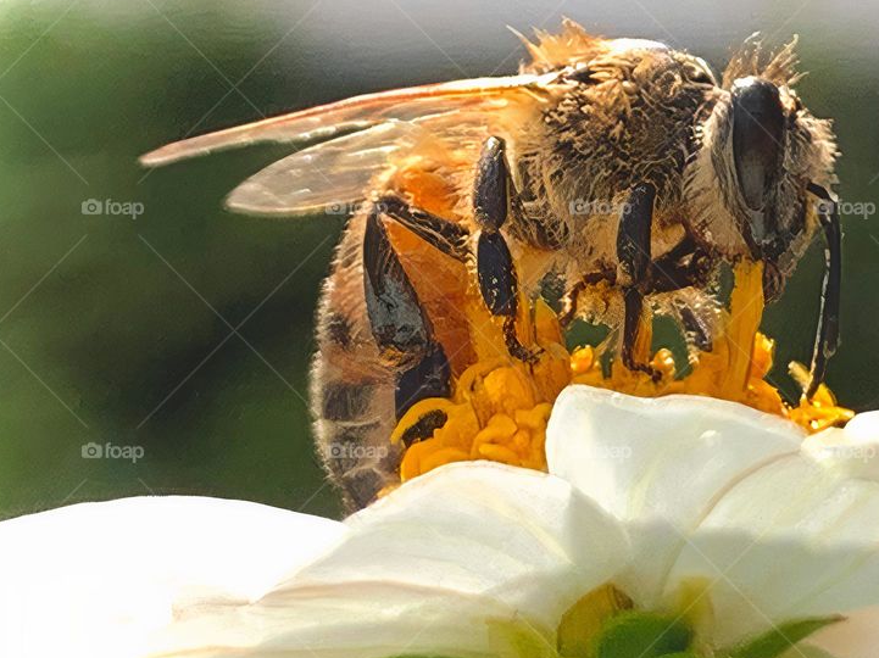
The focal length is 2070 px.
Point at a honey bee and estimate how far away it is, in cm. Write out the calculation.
Position in the image: (537, 210)
Edges: (142, 161), (829, 132)
Span in the image = √((829 − 142)² + (161 − 132)²) = 688 px
True span ≈ 1.4 cm
Distance = focal length × true span / span in the image = 2070 × 1.4 / 688 = 4.2 cm
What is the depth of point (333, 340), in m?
0.042
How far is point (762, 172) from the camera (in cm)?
3.9
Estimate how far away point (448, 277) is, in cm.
4.2
